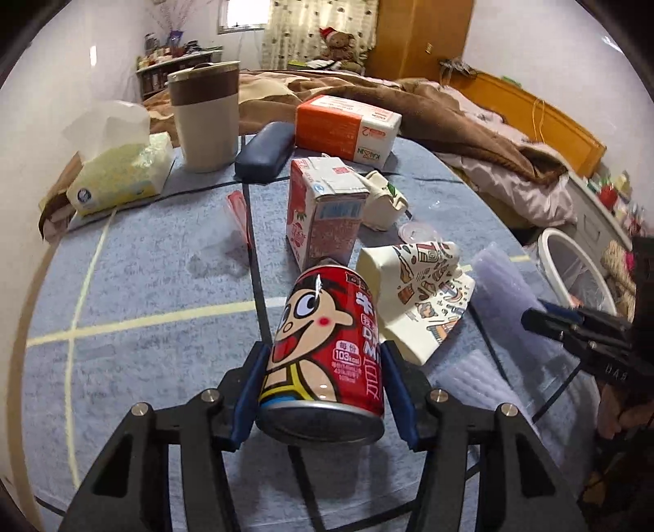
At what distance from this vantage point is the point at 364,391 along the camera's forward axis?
82mm

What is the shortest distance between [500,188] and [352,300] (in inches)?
30.50

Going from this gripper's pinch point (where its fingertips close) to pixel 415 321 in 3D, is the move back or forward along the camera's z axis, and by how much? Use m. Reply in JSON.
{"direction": "forward", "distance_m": 0.025}

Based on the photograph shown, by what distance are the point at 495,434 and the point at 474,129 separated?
81.3 centimetres

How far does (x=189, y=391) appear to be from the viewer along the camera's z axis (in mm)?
126

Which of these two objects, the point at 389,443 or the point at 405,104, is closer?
the point at 389,443

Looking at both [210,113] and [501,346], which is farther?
[210,113]

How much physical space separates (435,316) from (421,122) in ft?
2.130

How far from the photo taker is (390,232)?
0.230 meters

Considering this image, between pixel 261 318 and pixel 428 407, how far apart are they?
0.119m

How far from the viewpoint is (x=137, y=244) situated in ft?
0.610

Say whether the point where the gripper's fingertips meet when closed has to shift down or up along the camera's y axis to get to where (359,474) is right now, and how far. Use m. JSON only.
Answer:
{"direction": "down", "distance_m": 0.072}

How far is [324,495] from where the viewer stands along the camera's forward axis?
0.332 feet

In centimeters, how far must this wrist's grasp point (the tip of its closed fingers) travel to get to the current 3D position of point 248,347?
5.0

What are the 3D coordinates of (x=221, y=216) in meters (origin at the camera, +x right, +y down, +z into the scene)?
(-0.096, -0.062, 0.217)

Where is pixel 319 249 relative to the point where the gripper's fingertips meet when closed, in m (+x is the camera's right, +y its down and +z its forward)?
(-0.002, -0.057, 0.033)

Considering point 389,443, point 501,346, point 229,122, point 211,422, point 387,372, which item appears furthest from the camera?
point 229,122

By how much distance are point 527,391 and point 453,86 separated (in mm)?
2121

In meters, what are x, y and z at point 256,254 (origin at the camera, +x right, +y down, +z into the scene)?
(-0.053, -0.023, 0.194)

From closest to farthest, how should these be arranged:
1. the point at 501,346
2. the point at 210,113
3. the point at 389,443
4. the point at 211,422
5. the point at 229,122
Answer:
the point at 211,422 < the point at 389,443 < the point at 501,346 < the point at 210,113 < the point at 229,122

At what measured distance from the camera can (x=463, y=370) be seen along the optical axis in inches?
5.08

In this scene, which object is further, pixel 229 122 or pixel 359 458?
pixel 229 122

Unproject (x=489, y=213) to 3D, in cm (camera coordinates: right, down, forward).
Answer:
(23.0, -9.7, 28.6)

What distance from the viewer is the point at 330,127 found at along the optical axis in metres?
0.280

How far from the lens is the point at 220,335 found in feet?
0.495

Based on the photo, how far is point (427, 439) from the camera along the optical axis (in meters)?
0.063

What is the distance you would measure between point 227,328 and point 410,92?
1.199 metres
